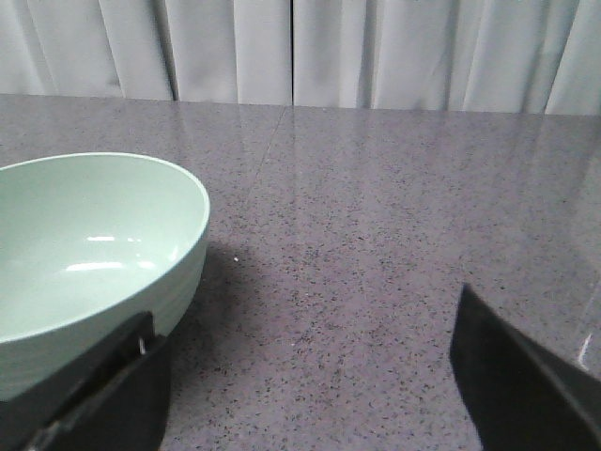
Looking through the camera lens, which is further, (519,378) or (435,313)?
(435,313)

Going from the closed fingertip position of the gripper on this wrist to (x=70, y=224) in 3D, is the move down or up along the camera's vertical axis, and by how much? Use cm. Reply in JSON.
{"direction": "up", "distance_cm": 2.4}

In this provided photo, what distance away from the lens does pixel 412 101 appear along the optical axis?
2.342ft

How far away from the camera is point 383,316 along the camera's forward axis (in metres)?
0.35

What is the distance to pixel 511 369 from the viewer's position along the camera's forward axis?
0.09 m

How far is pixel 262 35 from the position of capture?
0.69 m

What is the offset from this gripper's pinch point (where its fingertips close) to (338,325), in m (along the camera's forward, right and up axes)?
(0.223, 0.027, -0.049)

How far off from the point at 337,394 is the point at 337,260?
135 mm

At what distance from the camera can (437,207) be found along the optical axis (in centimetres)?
48.0

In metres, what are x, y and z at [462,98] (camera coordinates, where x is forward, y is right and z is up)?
(0.705, 0.250, 0.176)

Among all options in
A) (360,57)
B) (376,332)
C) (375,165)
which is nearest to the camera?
(376,332)

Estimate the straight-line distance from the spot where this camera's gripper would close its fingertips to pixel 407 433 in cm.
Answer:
18.9

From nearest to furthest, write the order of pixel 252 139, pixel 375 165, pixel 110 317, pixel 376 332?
1. pixel 110 317
2. pixel 376 332
3. pixel 375 165
4. pixel 252 139

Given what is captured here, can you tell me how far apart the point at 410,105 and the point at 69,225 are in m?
0.53

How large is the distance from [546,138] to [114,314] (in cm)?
60.1

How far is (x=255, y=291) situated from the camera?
1.220 ft

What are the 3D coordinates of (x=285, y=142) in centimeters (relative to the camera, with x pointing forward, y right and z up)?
(62.2, -1.7, 9.7)

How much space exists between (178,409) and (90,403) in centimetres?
22.5

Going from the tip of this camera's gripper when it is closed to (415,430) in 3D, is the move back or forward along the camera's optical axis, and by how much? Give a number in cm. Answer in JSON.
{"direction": "forward", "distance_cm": 15.4}

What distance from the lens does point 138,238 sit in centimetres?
37.7

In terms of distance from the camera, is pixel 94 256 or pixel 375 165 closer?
pixel 94 256

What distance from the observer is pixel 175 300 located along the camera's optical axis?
0.863 feet

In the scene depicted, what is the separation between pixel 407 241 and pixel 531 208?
14.9 cm

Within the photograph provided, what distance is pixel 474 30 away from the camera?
2.127ft

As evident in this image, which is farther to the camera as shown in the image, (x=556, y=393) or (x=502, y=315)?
(x=502, y=315)

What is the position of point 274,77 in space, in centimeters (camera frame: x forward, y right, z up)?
(72.0, -3.5, 21.3)

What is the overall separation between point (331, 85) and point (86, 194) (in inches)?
17.74
